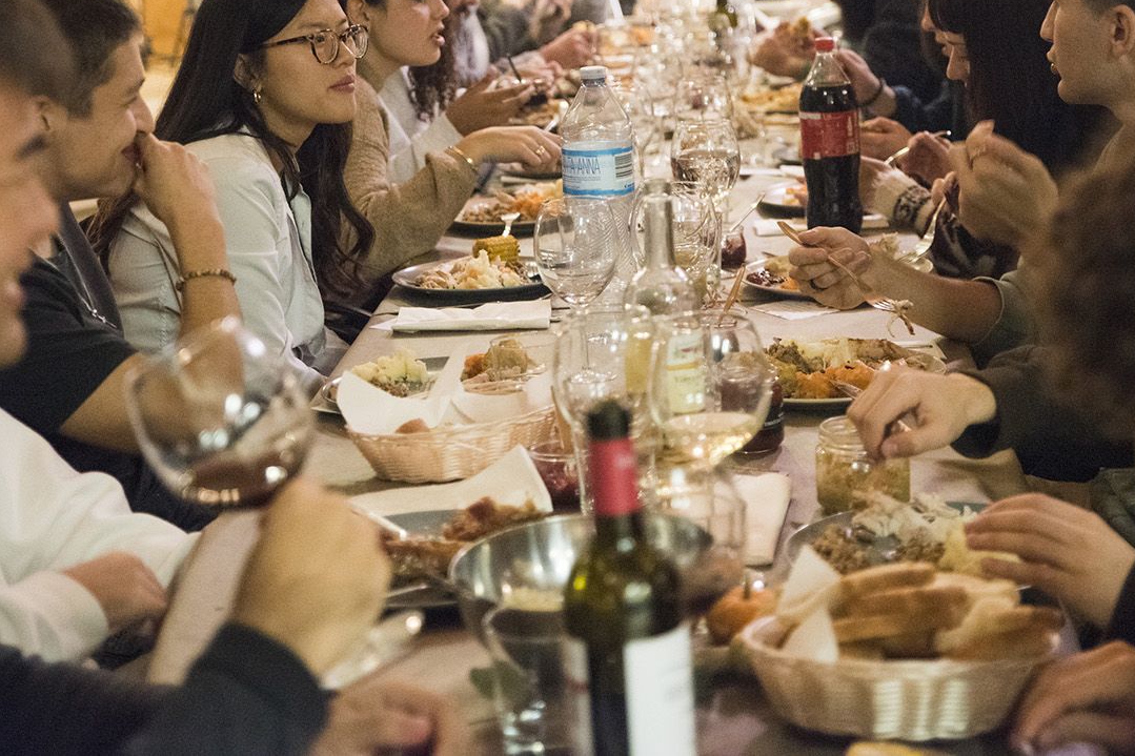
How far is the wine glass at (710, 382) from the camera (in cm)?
143.7
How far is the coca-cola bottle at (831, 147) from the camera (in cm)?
293.2
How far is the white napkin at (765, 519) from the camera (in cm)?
151.9
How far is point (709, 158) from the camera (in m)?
2.738
